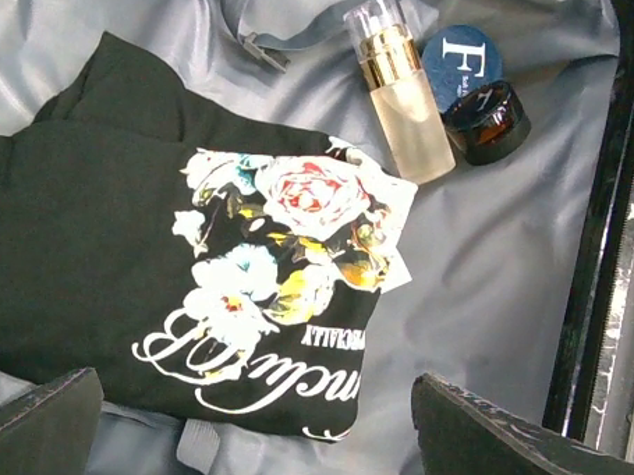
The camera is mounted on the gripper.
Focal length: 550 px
> For a person standing where the camera is and facing the same way, which hand, left or right, is farther from the blue lid?
Left
> Suppose the blue lid were carried across to the other side of the gripper. Would the gripper then be to the left of it, as the camera sees it?
No
> If this photo were placed immediately to the right of another photo, would the black garment @ column 206, row 307 be closer to the join than to this photo's outer edge?
Yes
